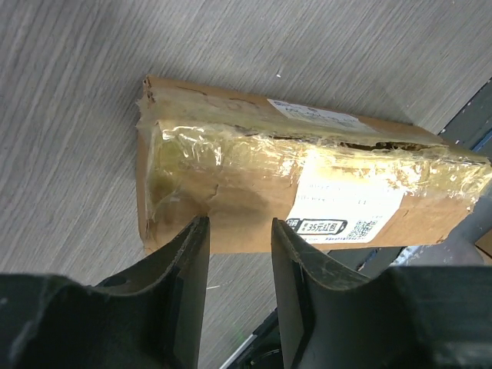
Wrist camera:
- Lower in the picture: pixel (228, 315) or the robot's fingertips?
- pixel (228, 315)
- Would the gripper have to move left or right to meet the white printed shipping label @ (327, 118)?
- right
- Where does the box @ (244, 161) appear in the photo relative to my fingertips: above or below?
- above
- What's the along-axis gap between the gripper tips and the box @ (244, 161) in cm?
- 1.5 centimeters
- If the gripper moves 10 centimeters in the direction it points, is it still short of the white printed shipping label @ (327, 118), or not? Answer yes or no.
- no
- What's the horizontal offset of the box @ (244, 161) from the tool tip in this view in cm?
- right 0.3 centimeters
